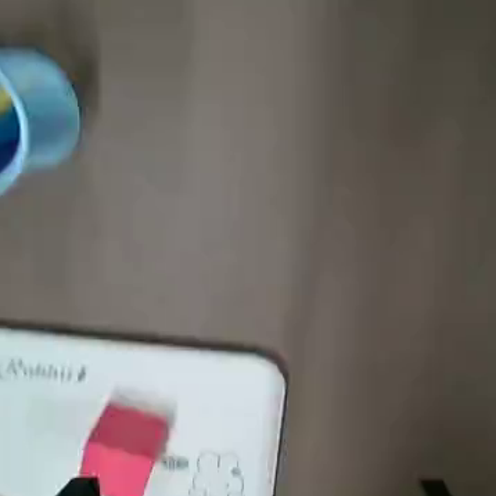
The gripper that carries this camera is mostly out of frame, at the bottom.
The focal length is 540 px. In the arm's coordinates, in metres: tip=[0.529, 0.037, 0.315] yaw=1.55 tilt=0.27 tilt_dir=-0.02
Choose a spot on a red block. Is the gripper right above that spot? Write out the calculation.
Red block: pixel (126, 441)
Going straight down, the gripper lands at: (286, 228)
Error right in the picture ≈ -0.145 m
Error up in the picture ≈ -0.184 m
Picture right, in the arm's axes = (cos(yaw), sin(yaw)) = (cos(1.55), sin(1.55)) = (0.021, 1.000)
Picture up, in the arm's axes = (-sin(yaw), cos(yaw)) = (-1.000, 0.021)
Move = error right × picture right + error up × picture up = -0.145 × (0.021, 1.000) + (-0.184) × (-1.000, 0.021) = (0.181, -0.149) m
Goal = tip + move = (0.529, 0.037) + (0.181, -0.149) = (0.710, -0.112) m
Distance to move = √(0.181² + (-0.149)²) = 0.234 m
Lined up (within 0.02 m)? 0.234 ≥ 0.02, so no
